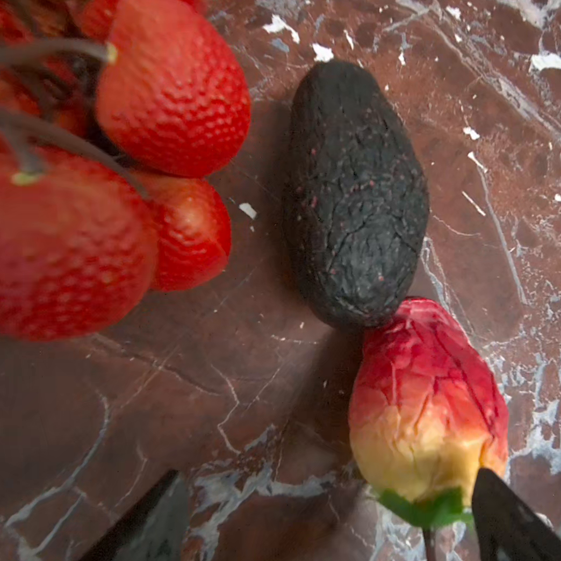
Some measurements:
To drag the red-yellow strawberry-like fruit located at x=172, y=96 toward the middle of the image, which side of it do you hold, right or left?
Right.
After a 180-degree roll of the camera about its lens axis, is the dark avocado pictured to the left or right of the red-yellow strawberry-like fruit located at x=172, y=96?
Left.
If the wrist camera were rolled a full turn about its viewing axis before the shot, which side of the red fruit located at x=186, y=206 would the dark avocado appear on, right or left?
Right.
